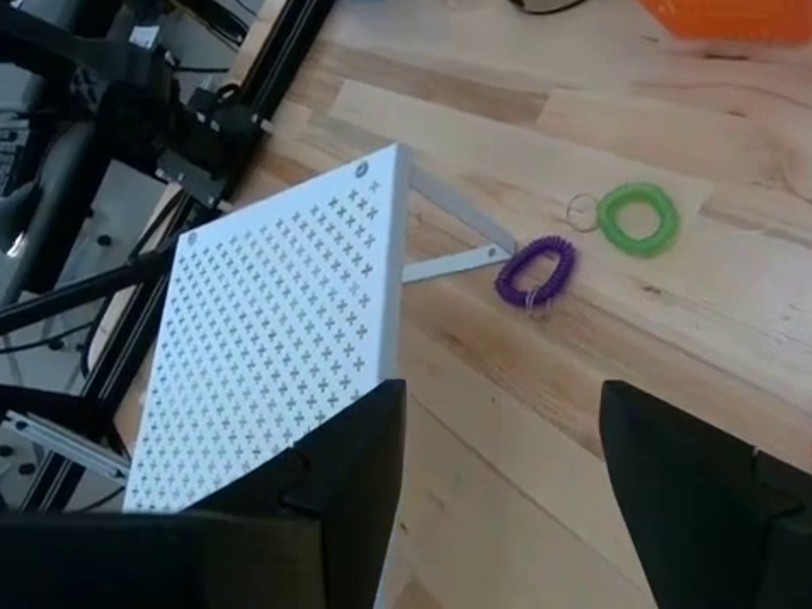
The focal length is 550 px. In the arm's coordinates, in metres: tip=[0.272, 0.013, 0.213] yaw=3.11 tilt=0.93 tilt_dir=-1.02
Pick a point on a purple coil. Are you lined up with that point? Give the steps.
Purple coil: pixel (521, 298)
Going straight down, the gripper lands at: (739, 476)
Error right in the image ≈ -0.117 m
Error up in the image ≈ 0.123 m
Image right, in the arm's axes = (cos(yaw), sin(yaw)) = (cos(3.11), sin(3.11)) = (-1.000, 0.032)
Image up, in the arm's axes = (-sin(yaw), cos(yaw)) = (-0.032, -1.000)
Move = error right × image right + error up × image up = -0.117 × (-1.000, 0.032) + 0.123 × (-0.032, -1.000) = (0.113, -0.127) m
New position = tip + move = (0.272, 0.013) + (0.113, -0.127) = (0.385, -0.114) m
Distance to move = √(0.113² + (-0.127)²) = 0.170 m
Lined up (within 0.02 m)? 0.170 ≥ 0.02, so no
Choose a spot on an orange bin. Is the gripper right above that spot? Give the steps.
Orange bin: pixel (748, 26)
Going straight down, the gripper lands at: (739, 476)
Error right in the image ≈ 0.052 m
Error up in the image ≈ 0.249 m
Image right, in the arm's axes = (cos(yaw), sin(yaw)) = (cos(3.11), sin(3.11)) = (-1.000, 0.032)
Image up, in the arm's axes = (-sin(yaw), cos(yaw)) = (-0.032, -1.000)
Move = error right × image right + error up × image up = 0.052 × (-1.000, 0.032) + 0.249 × (-0.032, -1.000) = (-0.060, -0.247) m
New position = tip + move = (0.272, 0.013) + (-0.060, -0.247) = (0.212, -0.234) m
Distance to move = √((-0.060)² + (-0.247)²) = 0.254 m
Lined up (within 0.02 m)? 0.254 ≥ 0.02, so no
